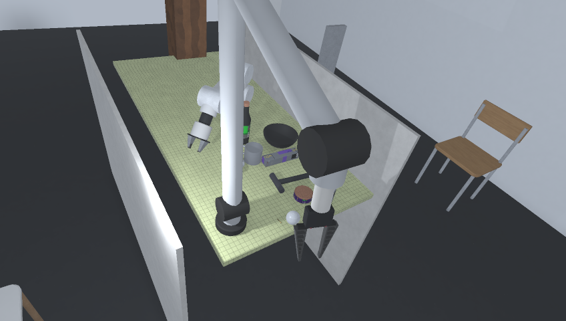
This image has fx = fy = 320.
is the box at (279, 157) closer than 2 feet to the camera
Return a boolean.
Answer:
False
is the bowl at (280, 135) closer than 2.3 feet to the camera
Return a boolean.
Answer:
False
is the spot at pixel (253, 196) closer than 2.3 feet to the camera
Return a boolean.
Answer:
False
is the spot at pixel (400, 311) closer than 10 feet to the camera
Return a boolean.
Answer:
True
